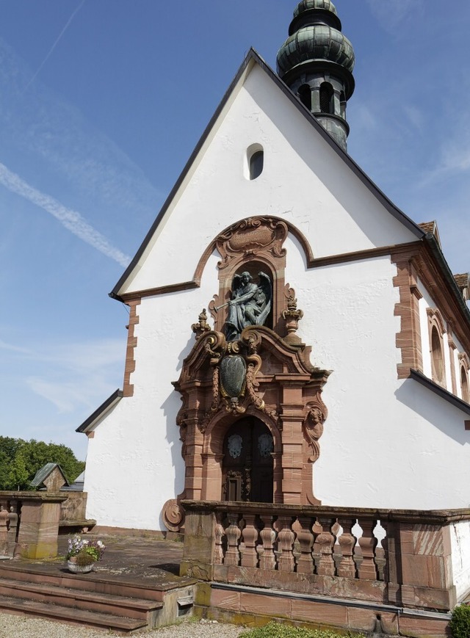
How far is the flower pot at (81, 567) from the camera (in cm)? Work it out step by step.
Endpoints: (67, 566), (93, 568)
Real span ~ 36.4 cm
Apparent span = sqrt((93 - 67)**2 + (568 - 566)**2) = 26 px
Focal length ~ 600 px
Depth = focal length * real span / apparent span = 600 * 36.4 / 26 = 840.0 cm
